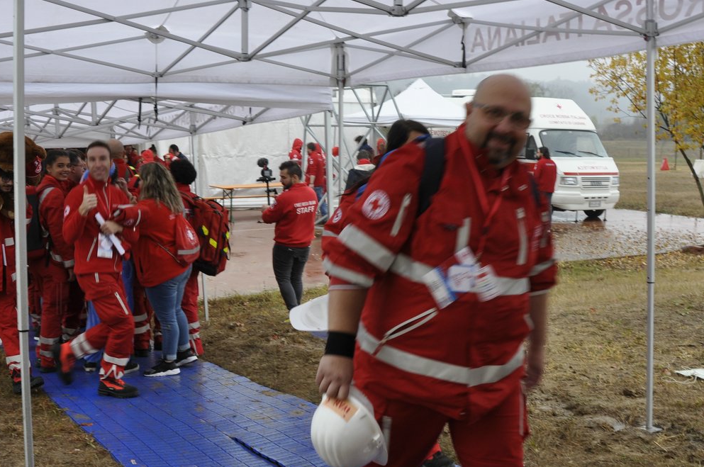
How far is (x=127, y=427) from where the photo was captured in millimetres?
5773

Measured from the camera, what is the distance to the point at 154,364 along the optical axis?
24.9ft

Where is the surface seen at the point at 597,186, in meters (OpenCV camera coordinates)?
(6.40, -1.22, 21.84)

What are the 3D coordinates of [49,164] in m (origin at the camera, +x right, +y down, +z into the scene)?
(-2.66, -0.60, 7.08)

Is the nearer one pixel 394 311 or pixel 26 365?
pixel 394 311

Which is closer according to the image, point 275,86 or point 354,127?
point 275,86

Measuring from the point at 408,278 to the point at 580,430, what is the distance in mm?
3499

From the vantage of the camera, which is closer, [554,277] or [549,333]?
[554,277]

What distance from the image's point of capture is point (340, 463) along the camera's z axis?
2.75m

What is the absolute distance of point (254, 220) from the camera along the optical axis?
21.9 metres

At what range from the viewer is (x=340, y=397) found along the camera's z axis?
278 centimetres

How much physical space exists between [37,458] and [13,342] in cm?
179

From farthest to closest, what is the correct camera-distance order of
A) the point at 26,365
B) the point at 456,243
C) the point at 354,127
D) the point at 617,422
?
1. the point at 354,127
2. the point at 617,422
3. the point at 26,365
4. the point at 456,243

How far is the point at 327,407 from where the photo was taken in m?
2.77

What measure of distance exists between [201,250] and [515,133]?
16.3 feet

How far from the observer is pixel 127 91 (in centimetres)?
793

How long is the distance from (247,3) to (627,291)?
7646 mm

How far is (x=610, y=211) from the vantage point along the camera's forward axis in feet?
85.4

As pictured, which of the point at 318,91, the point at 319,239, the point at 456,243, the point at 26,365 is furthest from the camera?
the point at 319,239

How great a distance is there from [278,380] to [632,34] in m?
4.00

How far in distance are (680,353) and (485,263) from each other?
6.01m

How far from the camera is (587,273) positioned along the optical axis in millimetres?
14276

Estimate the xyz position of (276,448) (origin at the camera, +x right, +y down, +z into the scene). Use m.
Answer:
(-0.50, 1.40, 5.29)
